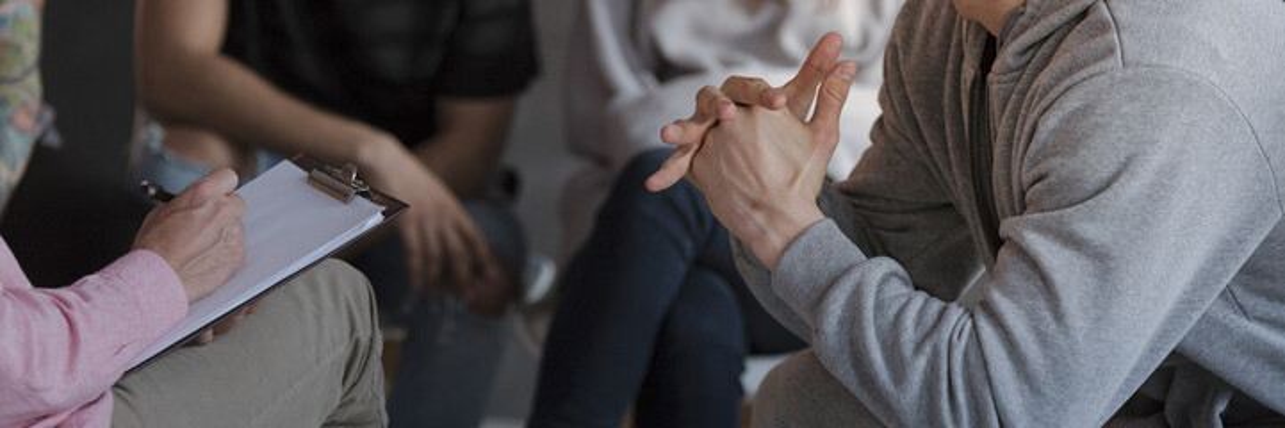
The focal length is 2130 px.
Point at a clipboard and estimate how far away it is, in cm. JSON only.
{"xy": [284, 239], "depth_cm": 172.4}
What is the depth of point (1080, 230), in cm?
159.6
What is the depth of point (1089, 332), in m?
1.607
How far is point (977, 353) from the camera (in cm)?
164.2
